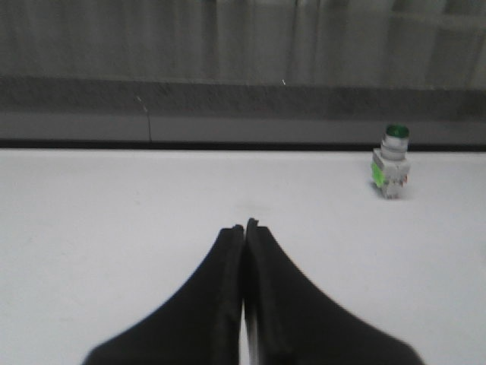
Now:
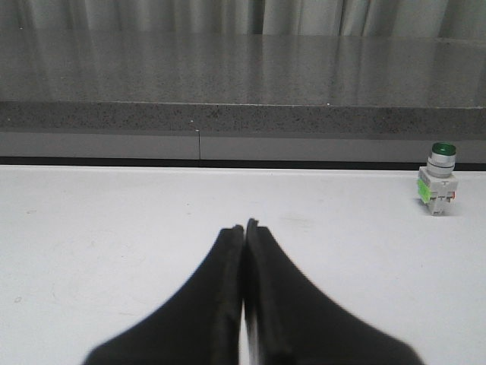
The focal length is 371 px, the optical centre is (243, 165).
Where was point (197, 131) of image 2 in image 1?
[145, 111]
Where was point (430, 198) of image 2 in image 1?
[383, 182]
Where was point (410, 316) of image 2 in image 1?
[363, 303]
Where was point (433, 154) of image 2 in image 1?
[387, 137]
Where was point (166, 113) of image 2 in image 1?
[110, 91]
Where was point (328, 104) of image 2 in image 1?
[284, 82]
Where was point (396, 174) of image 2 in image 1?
[350, 154]
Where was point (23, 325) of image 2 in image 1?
out of view
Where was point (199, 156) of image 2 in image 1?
[147, 138]
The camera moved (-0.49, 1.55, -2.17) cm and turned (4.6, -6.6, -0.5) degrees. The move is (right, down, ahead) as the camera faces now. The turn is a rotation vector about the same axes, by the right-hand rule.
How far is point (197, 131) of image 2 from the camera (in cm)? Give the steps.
In image 1: (145, 111)
Lens distortion: small
Corrected for the turn = (145, 111) rotated by (-4.6, 6.6, 0.5) degrees = (191, 141)
Shift in y = 141 - 131 = 10 px
Pixels from centre = 141 - 165 = -24 px
Depth = (focal length × move down - pixels from centre × move ahead) / shift = (371 × 1.55 - (-24) × (-2.17)) / 10 = (575.05 - 52.08) / 10 = 522.97 / 10 = 52.3 cm
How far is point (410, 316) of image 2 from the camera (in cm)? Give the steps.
In image 1: (363, 303)
Lens distortion: small
Corrected for the turn = (363, 303) rotated by (-4.6, 6.6, 0.5) degrees = (416, 347)
Shift in y = 347 - 316 = 31 px
Pixels from centre = 347 - 165 = 182 px
Depth = (focal length × move down - pixels from centre × move ahead) / shift = (371 × 1.55 - 182 × (-2.17)) / 31 = (575.05 - (-394.94)) / 31 = 969.99 / 31 = 31.3 cm
